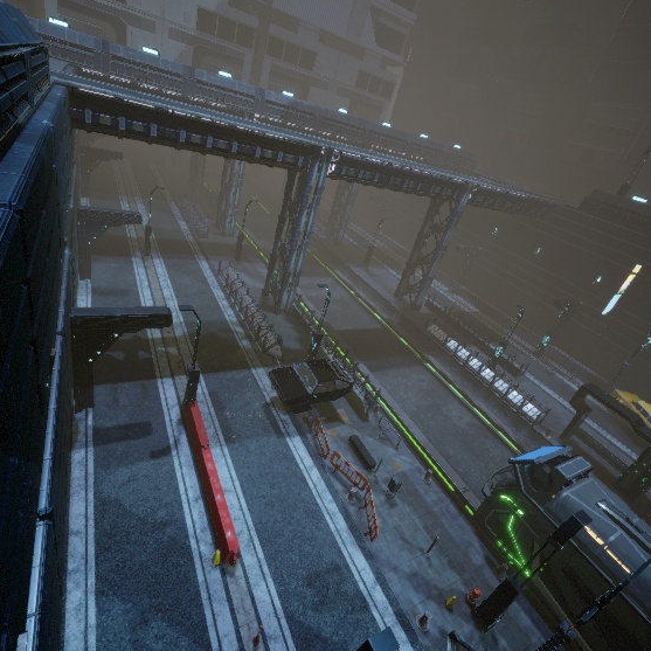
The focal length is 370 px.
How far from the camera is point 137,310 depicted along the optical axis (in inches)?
593

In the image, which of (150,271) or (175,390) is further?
(150,271)

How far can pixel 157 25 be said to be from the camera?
44348 mm

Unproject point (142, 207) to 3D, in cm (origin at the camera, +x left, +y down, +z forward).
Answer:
(1957, -1266, 3893)

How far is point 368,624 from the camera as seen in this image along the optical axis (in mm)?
12665

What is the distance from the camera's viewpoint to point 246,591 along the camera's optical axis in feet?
40.7

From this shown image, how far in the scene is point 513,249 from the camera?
131 feet

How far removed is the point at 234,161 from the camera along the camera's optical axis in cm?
3421

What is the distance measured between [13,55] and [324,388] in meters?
16.5

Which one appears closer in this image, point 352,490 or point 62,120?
point 62,120

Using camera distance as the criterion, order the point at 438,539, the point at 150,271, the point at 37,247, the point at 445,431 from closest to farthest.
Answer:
1. the point at 37,247
2. the point at 438,539
3. the point at 445,431
4. the point at 150,271

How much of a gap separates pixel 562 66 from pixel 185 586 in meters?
63.6

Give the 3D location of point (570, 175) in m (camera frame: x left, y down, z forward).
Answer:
(-31.37, -19.26, 47.34)

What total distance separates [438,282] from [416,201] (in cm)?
1404

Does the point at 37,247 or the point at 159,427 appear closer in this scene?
the point at 37,247

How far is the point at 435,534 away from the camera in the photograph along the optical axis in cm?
1607

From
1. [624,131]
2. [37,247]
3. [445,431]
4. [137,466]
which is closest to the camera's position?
[37,247]

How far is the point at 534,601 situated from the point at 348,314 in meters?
22.0

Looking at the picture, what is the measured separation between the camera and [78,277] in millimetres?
24726

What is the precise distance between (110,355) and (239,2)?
54864 mm

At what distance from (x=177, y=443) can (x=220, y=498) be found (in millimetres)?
3667

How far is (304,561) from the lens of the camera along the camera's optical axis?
13.7 meters

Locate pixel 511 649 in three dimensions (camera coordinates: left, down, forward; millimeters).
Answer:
(-6228, 10820, 13263)
